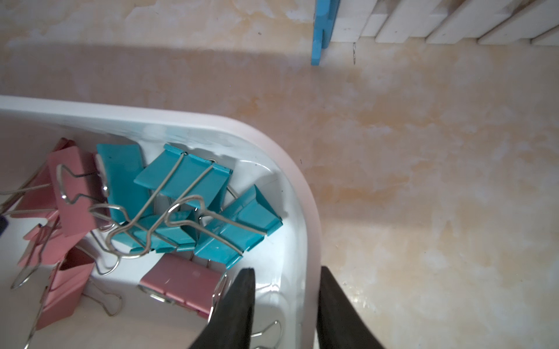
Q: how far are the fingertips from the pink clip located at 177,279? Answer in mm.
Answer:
87 mm
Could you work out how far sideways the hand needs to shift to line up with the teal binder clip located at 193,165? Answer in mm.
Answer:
59 mm to the left
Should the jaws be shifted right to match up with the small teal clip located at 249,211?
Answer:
no
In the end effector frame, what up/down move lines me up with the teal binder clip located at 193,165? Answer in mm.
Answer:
33 mm up
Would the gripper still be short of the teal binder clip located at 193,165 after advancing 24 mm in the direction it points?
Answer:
yes
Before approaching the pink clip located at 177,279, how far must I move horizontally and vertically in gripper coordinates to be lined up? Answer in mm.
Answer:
73 mm to the left; 38 mm down
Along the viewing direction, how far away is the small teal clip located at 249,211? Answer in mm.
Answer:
126 mm
